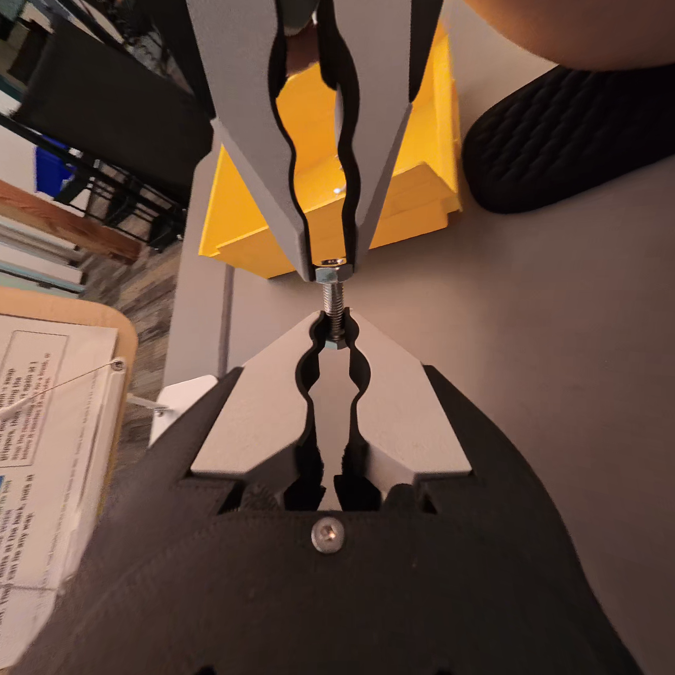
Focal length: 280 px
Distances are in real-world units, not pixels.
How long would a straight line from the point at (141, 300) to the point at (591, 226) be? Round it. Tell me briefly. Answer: Somewhere around 286 centimetres.
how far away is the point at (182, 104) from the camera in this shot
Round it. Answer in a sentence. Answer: The camera is 91 centimetres from the point at (182, 104).
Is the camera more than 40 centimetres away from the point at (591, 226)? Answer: no
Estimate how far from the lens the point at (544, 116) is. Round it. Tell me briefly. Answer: Close to 25 centimetres.
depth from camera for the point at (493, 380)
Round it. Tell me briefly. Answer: Maybe 24 centimetres.
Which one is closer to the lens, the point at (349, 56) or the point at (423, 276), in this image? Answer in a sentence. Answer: The point at (349, 56) is in front.
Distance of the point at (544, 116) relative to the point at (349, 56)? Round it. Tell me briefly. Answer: Around 26 centimetres.
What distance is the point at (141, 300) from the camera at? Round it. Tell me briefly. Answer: Around 239 centimetres.
